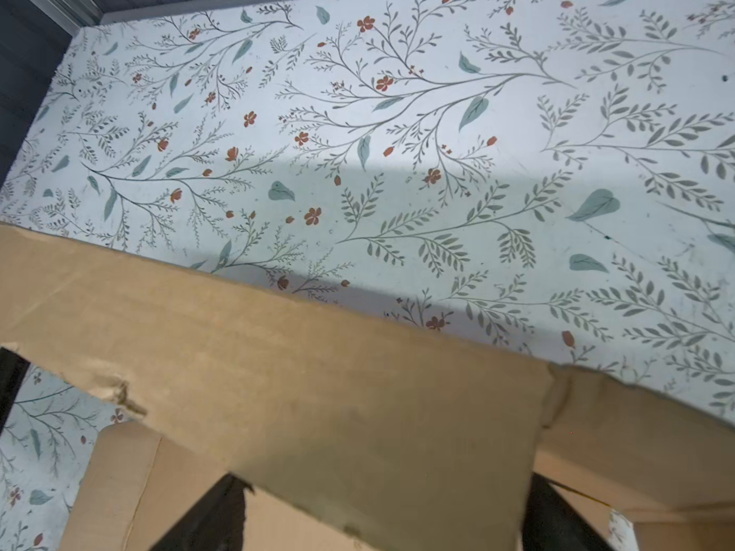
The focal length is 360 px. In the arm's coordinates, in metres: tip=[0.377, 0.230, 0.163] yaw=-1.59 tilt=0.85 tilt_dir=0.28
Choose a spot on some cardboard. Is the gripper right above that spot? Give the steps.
Cardboard: pixel (381, 420)
Going straight down, the gripper lands at: (377, 493)
Error right in the picture ≈ 0.008 m
Error up in the picture ≈ 0.017 m
Picture right, in the arm's axes = (cos(yaw), sin(yaw)) = (cos(-1.59), sin(-1.59)) = (-0.019, -1.000)
Picture up, in the arm's axes = (-sin(yaw), cos(yaw)) = (1.000, -0.019)
Move = error right × picture right + error up × picture up = 0.008 × (-0.019, -1.000) + 0.017 × (1.000, -0.019) = (0.017, -0.008) m
New position = tip + move = (0.377, 0.230) + (0.017, -0.008) = (0.394, 0.222) m
Length of the move = √(0.017² + (-0.008)²) = 0.019 m
Lined up (within 0.02 m)? 0.019 < 0.02, so yes
